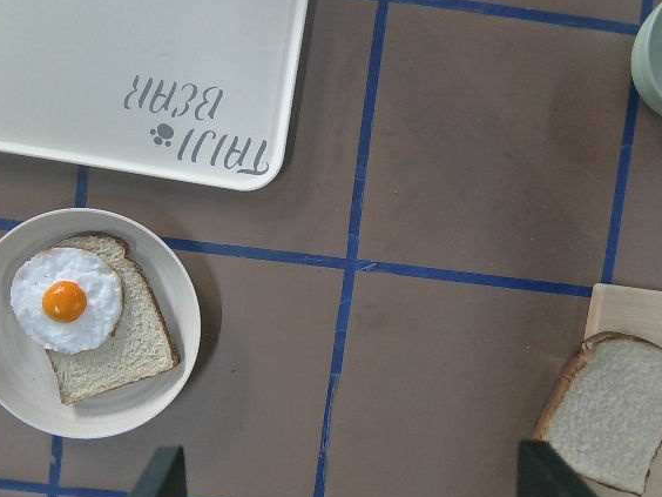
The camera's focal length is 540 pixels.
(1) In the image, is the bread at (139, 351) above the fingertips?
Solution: Yes.
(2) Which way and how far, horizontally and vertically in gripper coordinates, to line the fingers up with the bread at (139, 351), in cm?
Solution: 16.1 to the left and 5.3 down
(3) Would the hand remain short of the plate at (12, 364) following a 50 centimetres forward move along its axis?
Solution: No.
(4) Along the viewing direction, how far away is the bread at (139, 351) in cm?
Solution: 47.5
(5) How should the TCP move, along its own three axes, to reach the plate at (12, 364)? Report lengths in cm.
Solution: 27.6 to the left, 6.6 down and 31.8 forward
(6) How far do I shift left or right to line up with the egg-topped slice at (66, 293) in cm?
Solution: 21.6 to the left
